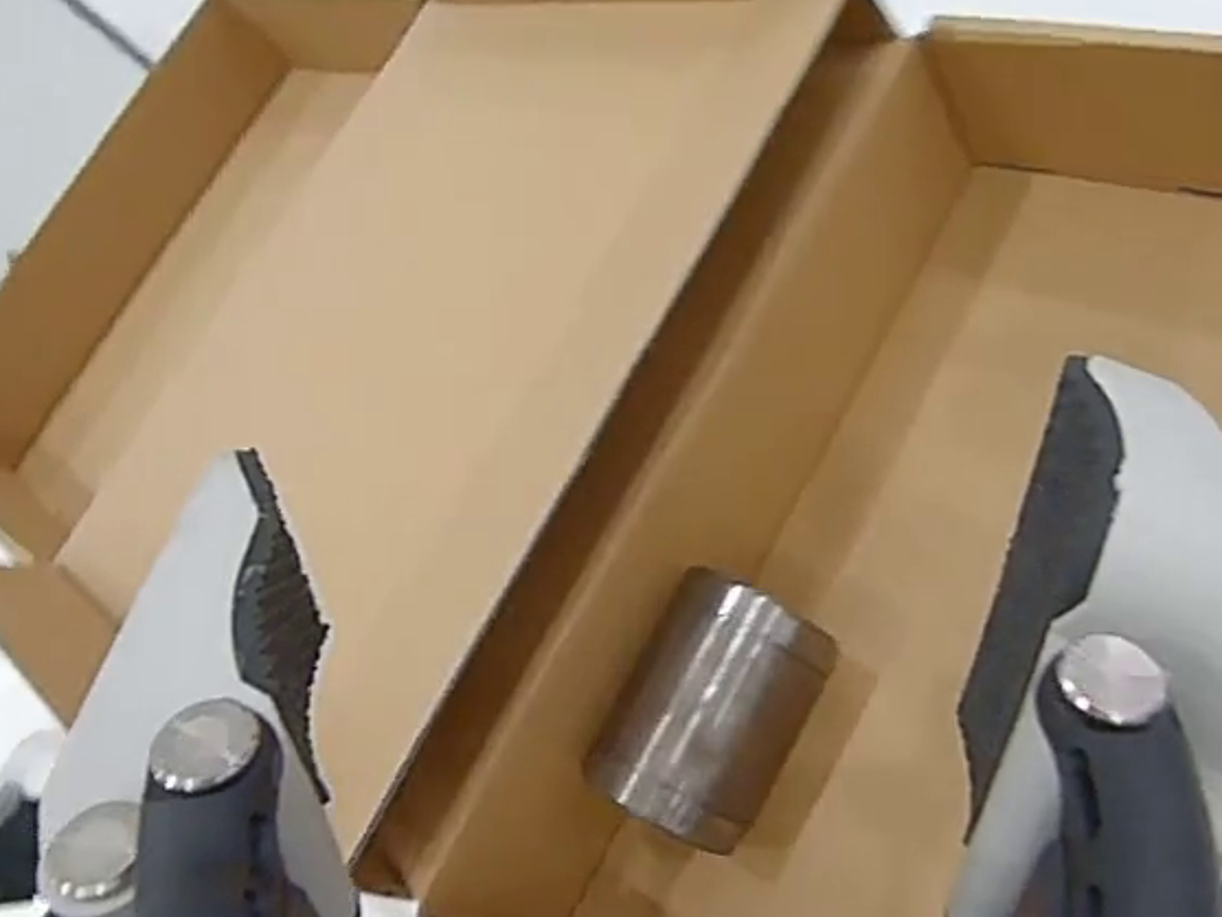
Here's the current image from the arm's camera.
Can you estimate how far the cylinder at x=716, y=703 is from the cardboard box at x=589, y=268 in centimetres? 14.4
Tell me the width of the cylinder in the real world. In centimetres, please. 5.0
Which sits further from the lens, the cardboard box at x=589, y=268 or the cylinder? cardboard box
